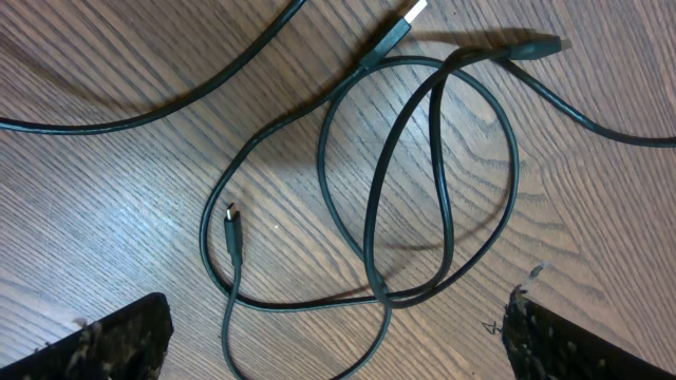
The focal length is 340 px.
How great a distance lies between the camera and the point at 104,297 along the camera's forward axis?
21.7 cm

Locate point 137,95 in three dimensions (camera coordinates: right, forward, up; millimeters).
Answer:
(-103, 174, 49)

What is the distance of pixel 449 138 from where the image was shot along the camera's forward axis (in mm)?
202

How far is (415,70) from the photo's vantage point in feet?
0.604

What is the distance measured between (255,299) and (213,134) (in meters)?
0.114

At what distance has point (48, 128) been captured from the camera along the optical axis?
0.169m

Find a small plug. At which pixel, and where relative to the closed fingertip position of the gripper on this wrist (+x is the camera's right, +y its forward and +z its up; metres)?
(230, 224), offset (-0.062, 0.105, 0.014)

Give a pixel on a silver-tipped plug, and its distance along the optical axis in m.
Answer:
(407, 22), 0.159 m

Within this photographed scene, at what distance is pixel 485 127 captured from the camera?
0.662ft

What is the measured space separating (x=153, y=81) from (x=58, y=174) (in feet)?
0.248

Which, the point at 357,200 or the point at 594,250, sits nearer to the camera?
the point at 357,200

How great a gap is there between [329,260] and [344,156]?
71 millimetres

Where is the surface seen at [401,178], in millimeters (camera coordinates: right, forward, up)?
(38, 209, 7)

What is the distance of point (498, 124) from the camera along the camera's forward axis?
20.2 centimetres

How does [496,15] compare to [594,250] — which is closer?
[496,15]

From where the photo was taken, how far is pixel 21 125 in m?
0.166

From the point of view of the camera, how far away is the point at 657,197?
23.7 centimetres

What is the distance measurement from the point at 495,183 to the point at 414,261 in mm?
74

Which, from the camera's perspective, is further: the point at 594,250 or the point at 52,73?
the point at 594,250
